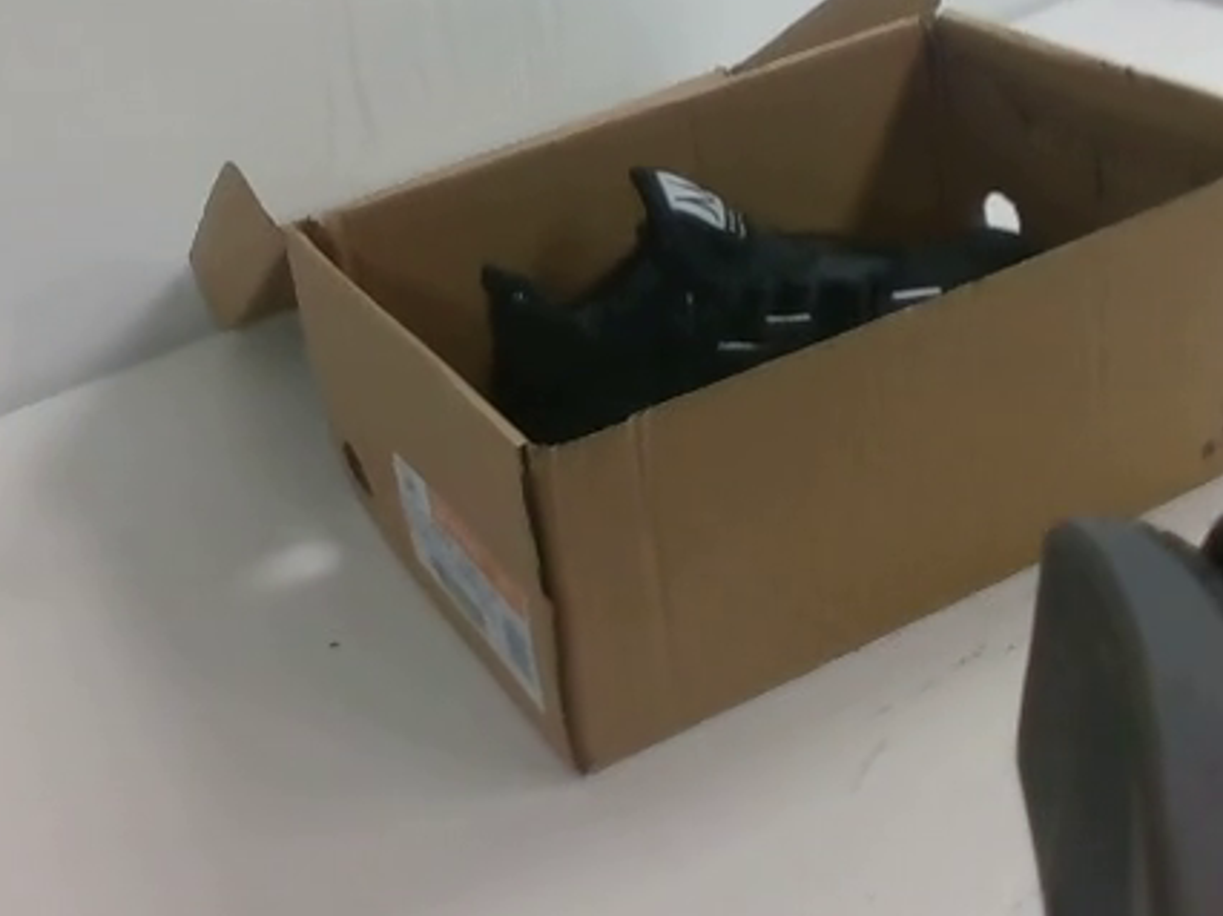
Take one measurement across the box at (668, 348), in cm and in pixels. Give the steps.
Physical size ≈ 35.5 cm
Edges: (362, 492), (1210, 95)
Size in the image = √((1210 - 362)² + (492 - 95)²) = 936 px
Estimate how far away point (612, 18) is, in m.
0.958
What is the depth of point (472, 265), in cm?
72.1
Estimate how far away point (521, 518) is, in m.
0.523
